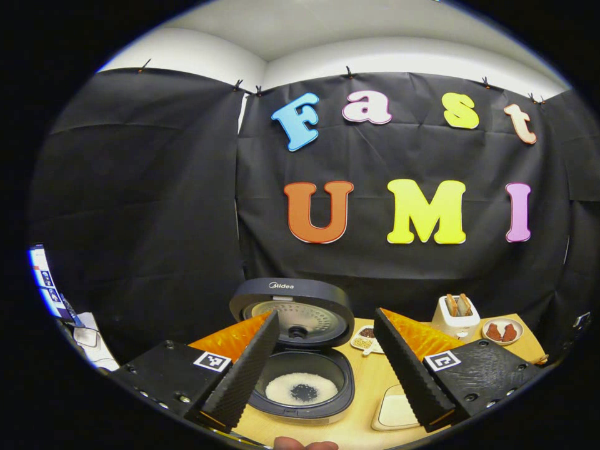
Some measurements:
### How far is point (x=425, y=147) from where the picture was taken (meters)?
0.662 m

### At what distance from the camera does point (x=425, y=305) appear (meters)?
0.686 m

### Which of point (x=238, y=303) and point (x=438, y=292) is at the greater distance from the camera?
point (x=438, y=292)

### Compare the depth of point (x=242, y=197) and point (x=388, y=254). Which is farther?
point (x=242, y=197)

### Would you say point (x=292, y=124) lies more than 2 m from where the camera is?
no

